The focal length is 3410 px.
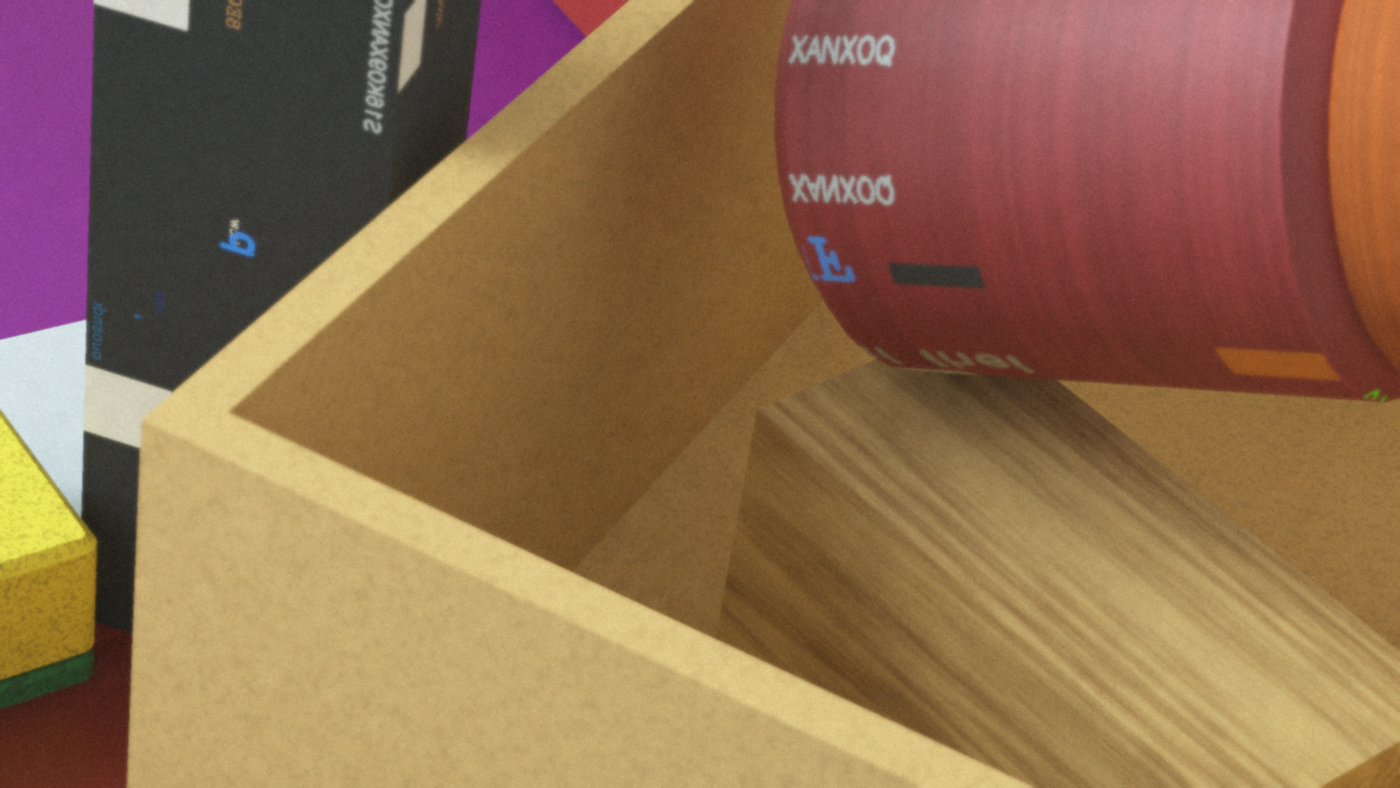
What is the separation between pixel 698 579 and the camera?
0.63 m

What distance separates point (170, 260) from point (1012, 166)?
0.14 meters

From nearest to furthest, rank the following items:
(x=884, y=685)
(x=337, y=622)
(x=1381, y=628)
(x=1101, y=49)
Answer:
(x=337, y=622) < (x=1101, y=49) < (x=884, y=685) < (x=1381, y=628)

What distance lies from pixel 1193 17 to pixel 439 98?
123 millimetres

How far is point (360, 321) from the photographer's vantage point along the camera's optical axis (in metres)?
0.50

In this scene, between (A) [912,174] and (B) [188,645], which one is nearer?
(B) [188,645]

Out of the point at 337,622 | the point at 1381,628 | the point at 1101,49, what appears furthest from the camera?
the point at 1381,628

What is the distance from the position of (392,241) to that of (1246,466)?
23.7cm

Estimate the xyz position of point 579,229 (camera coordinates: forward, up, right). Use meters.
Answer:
(0.563, 0.027, -0.020)

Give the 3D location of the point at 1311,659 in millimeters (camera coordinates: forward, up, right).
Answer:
(531, -41, 95)

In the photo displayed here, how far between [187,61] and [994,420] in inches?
5.73

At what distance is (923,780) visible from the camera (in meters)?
0.43

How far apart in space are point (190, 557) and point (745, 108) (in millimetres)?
176

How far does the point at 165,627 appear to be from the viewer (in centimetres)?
48.6

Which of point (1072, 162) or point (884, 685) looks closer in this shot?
point (1072, 162)

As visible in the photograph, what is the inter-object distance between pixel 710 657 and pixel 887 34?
121mm

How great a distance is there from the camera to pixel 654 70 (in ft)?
1.85

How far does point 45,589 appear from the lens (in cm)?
57.4

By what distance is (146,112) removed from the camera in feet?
1.76

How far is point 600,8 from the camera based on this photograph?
2.36 meters

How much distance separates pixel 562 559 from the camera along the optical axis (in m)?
0.62

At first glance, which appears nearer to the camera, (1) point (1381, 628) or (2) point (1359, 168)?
(2) point (1359, 168)

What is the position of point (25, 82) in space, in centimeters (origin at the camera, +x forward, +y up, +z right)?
(226.4, 20.7, -44.8)
